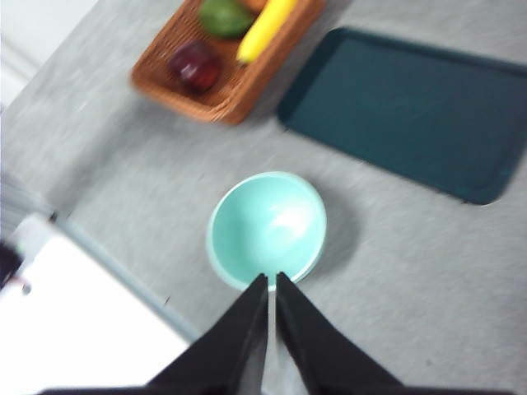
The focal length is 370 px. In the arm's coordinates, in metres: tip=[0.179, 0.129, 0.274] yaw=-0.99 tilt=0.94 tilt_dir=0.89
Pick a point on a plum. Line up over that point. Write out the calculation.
Plum: at (195, 65)
Where the gripper would land: (376, 360)
Offset right in the image: about -0.176 m
Offset up in the image: about 0.355 m
Image right, in the arm's axes = (cos(yaw), sin(yaw)) = (cos(-0.99), sin(-0.99)) = (0.549, -0.836)
Image up, in the arm's axes = (-sin(yaw), cos(yaw)) = (0.836, 0.549)
Move = offset right * image right + offset up * image up = -0.176 * (0.549, -0.836) + 0.355 * (0.836, 0.549) = (0.200, 0.342) m
Goal = tip + move = (0.179, 0.129) + (0.200, 0.342) = (0.379, 0.471) m
Length of the move = sqrt(0.200^2 + 0.342^2) = 0.396 m
Lined up to begin with (within 0.02 m)? 0.396 >= 0.02, so no
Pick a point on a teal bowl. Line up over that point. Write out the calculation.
Teal bowl: at (267, 230)
Where the gripper would land: (376, 360)
Offset right in the image: about -0.098 m
Offset up in the image: about 0.133 m
Image right, in the arm's axes = (cos(yaw), sin(yaw)) = (cos(-0.99), sin(-0.99)) = (0.549, -0.836)
Image up, in the arm's axes = (-sin(yaw), cos(yaw)) = (0.836, 0.549)
Move = offset right * image right + offset up * image up = -0.098 * (0.549, -0.836) + 0.133 * (0.836, 0.549) = (0.057, 0.155) m
Goal = tip + move = (0.179, 0.129) + (0.057, 0.155) = (0.236, 0.284) m
Length of the move = sqrt(0.057^2 + 0.155^2) = 0.165 m
Lined up to begin with (within 0.02 m)? 0.165 >= 0.02, so no
